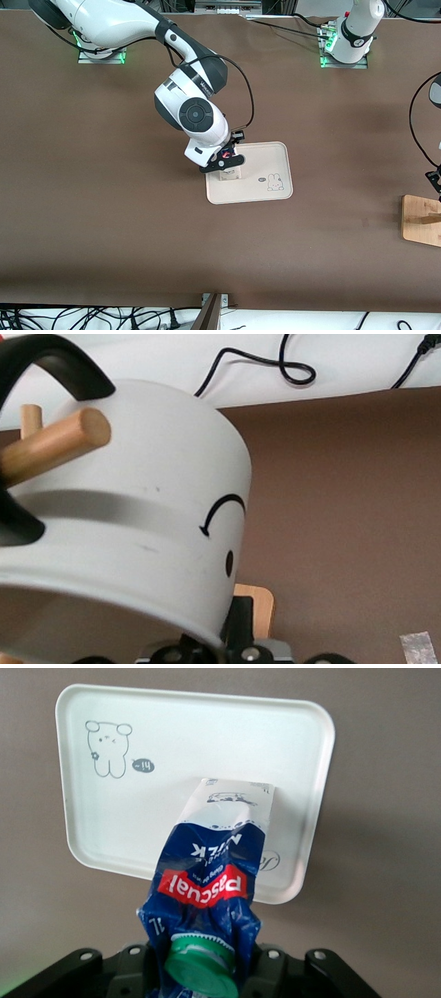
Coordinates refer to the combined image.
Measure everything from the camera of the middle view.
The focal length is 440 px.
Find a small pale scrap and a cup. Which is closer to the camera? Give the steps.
Small pale scrap: pixel (416, 653), depth ≈ 35.9 cm
Cup: pixel (136, 509), depth ≈ 11.8 cm
Compare the depths: 11.8 < 35.9
Closer: cup
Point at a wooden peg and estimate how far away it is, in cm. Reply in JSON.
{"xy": [56, 448], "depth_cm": 9.5}
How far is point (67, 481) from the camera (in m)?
0.12
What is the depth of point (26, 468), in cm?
9.8
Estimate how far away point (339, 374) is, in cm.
54.6
